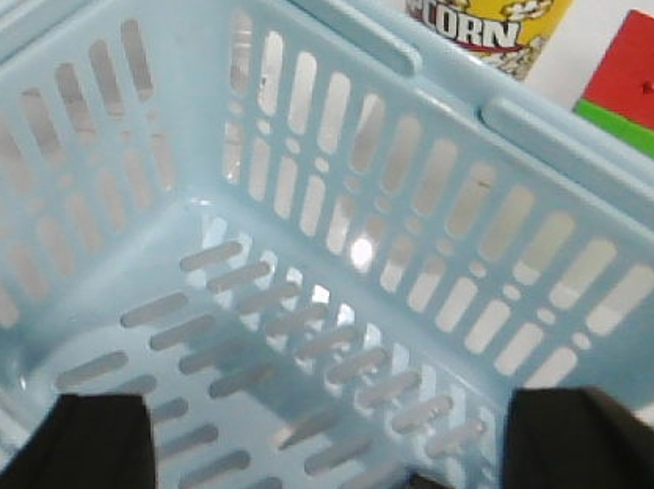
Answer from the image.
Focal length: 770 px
Prompt: From where this photo was taken, how far away is the point at (421, 86)?
(1) 22.1 centimeters (2) 31.9 centimeters
Response: 2

Prompt: Find the distance between the point at (530, 354) and the camera.
(1) 82.0 centimeters (2) 38.5 centimeters
Response: 2

Prompt: Checking: how far is the point at (444, 220) from my camera right now?
(1) 89.9 centimeters (2) 22.7 centimeters (3) 56.8 centimeters (4) 35.9 centimeters
Response: 4

Prompt: Compute the depth of the point at (513, 21) in camera coordinates.
(1) 25.4 centimeters (2) 14.5 centimeters (3) 77.6 centimeters (4) 44.4 centimeters
Response: 4

Prompt: How far apart are the point at (452, 94) and the point at (254, 57) in real space, point to point?
(1) 23.0 centimeters (2) 15.3 centimeters (3) 10.2 centimeters
Response: 3

Prompt: How far back from the lens is the point at (452, 94)?
(1) 31.7 centimeters (2) 18.1 centimeters
Response: 1

